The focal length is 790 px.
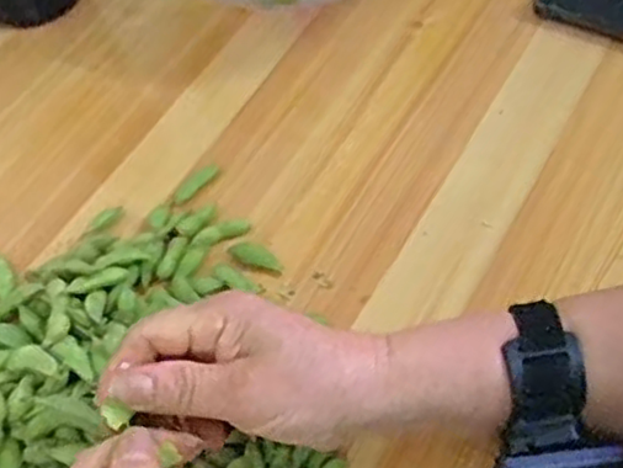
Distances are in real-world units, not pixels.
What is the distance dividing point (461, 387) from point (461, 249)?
15.4cm

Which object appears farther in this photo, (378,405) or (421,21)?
(421,21)

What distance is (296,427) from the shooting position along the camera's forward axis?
335mm

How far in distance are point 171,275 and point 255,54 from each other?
19.7 cm

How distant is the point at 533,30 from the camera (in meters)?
0.569

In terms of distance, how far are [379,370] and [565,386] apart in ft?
0.285

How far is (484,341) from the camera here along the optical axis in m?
0.355

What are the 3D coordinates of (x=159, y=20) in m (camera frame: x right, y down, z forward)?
(-0.113, -0.165, 0.653)

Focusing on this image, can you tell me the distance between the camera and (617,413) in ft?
1.195

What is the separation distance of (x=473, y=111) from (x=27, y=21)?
0.359 metres

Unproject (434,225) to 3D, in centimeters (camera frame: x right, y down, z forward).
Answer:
(7.8, -0.5, 49.0)

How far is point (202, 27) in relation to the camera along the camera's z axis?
2.092 ft

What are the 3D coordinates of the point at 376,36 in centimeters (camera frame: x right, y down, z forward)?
(5.2, -14.8, 60.5)

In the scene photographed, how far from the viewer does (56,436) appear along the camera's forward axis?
16.96 inches

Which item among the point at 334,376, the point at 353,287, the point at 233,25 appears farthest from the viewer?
the point at 233,25

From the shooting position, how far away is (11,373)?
0.461 metres

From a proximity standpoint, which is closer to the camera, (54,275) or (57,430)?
(57,430)

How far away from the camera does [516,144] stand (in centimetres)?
51.1

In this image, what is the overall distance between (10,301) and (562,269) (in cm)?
32.8

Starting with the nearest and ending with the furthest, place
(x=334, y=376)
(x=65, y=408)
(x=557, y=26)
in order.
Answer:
(x=334, y=376), (x=65, y=408), (x=557, y=26)

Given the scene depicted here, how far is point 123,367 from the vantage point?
1.119 feet
